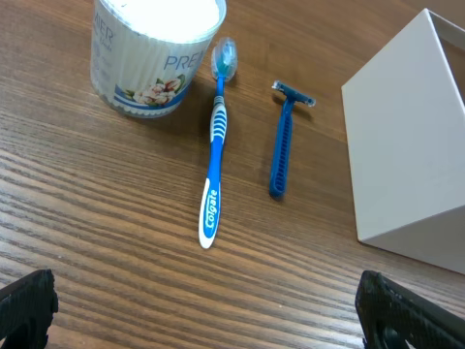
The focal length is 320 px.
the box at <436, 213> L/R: right
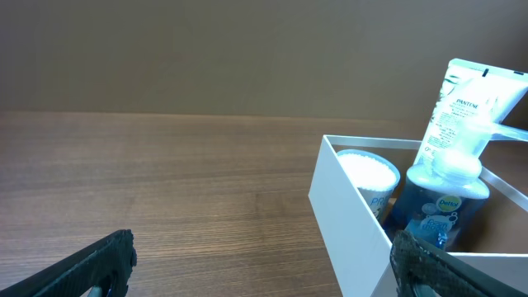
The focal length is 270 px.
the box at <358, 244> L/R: right
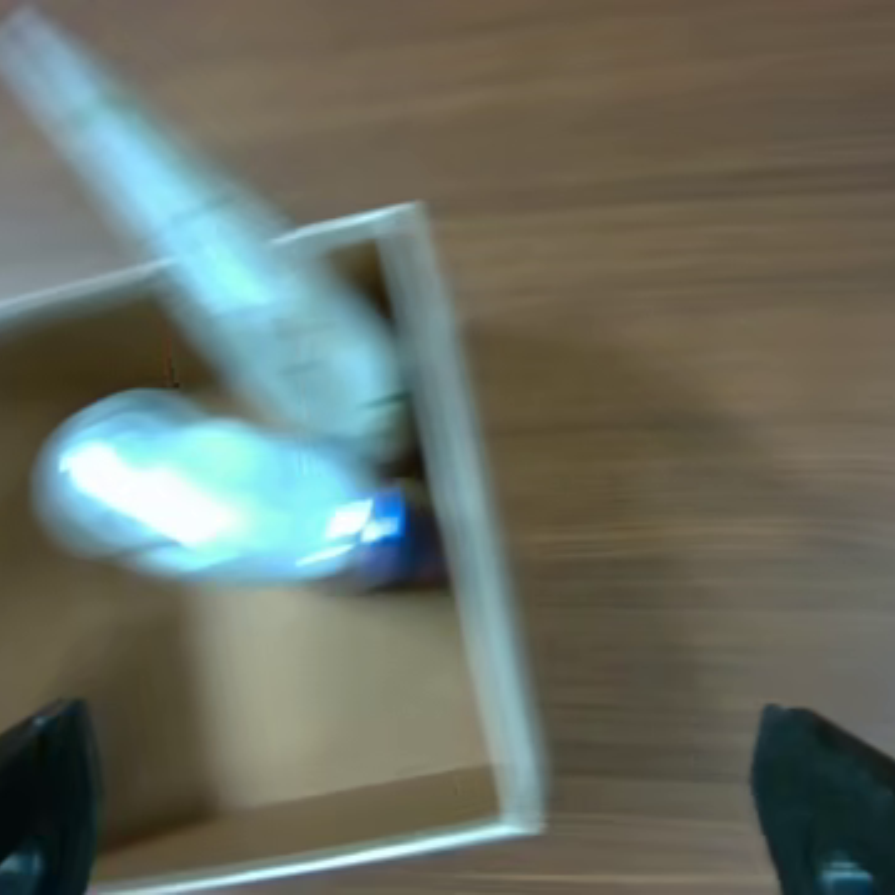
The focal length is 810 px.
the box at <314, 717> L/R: left
